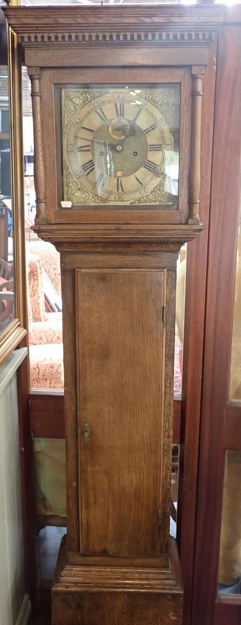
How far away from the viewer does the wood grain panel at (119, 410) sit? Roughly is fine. That's 7 ft.
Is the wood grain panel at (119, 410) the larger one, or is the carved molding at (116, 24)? my pick is the wood grain panel
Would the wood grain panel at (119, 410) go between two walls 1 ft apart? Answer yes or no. Yes.
